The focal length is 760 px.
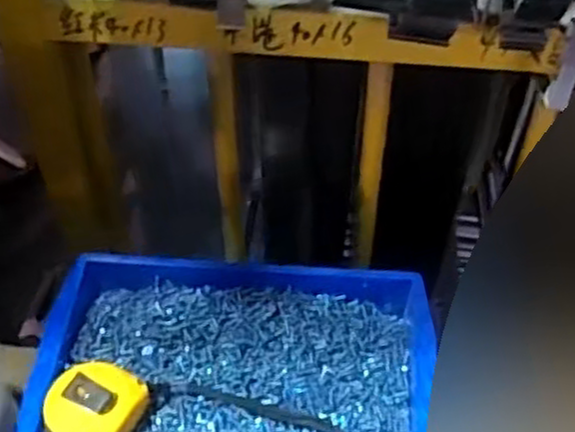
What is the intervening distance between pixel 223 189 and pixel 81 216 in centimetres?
14.8

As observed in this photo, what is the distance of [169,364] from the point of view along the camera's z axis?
1.904 feet

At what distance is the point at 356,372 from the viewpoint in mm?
597

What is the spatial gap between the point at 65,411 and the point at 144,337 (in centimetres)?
9.7

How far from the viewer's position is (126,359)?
1.906ft

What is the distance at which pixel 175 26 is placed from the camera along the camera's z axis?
1.998 ft

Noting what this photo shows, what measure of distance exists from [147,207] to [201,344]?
1.237 feet

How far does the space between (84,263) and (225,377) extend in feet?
0.507

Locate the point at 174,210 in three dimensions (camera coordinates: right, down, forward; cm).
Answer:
(-14.2, -0.4, 95.5)

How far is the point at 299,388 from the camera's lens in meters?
0.582

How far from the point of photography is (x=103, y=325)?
613 mm

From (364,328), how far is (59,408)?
25.0 centimetres

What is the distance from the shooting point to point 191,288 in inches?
25.22

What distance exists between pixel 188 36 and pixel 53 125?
168mm

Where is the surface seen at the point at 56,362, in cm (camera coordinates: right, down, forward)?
(-17.2, 10.9, 55.6)

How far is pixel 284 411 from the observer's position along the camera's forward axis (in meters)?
0.567

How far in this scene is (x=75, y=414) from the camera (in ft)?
1.703

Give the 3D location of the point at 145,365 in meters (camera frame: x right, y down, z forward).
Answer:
(-0.110, 0.116, 0.577)
